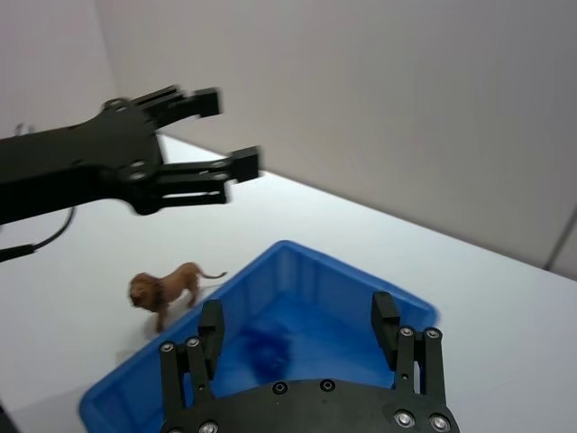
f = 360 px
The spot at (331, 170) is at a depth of 63 cm.
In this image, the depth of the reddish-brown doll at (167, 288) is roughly 37 cm.
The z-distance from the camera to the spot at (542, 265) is 47 cm.
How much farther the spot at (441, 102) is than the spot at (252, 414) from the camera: 37 cm.
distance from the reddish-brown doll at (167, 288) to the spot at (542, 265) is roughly 48 cm
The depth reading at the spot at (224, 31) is 63 cm.
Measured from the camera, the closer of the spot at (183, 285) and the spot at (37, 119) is the spot at (183, 285).
